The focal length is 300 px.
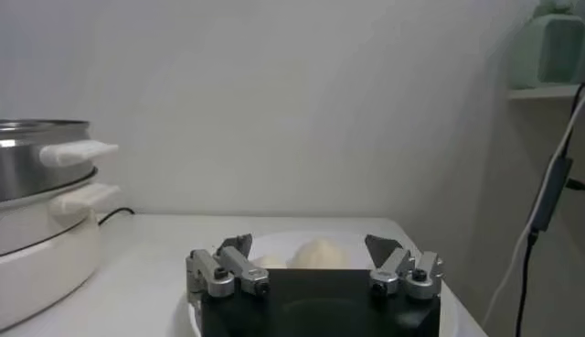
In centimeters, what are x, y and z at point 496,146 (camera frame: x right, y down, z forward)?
(43.7, -5.4, 65.5)

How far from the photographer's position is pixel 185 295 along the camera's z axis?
0.40m

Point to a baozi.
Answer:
(315, 252)

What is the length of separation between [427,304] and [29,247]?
406 millimetres

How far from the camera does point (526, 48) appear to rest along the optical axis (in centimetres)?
59.5

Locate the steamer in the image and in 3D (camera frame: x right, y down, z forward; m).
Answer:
(37, 164), at (-0.279, -0.008, 0.323)

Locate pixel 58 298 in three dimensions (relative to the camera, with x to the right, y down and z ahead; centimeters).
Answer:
(-29.0, 15.3, 36.7)

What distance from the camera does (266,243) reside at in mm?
492

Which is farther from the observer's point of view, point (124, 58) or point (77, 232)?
point (124, 58)

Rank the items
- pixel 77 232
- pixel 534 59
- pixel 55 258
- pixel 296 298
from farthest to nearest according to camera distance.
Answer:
pixel 534 59 > pixel 77 232 > pixel 55 258 > pixel 296 298

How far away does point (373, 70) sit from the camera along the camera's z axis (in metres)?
0.62

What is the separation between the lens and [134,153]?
0.67 meters

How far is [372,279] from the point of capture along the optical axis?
14.9 centimetres

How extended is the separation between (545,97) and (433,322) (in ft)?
2.10

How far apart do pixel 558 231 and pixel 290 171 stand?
2.057 ft

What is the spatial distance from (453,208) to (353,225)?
0.819ft

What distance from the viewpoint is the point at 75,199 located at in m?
0.36

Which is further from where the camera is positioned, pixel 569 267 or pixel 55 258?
pixel 569 267

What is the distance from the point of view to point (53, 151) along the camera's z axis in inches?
13.12
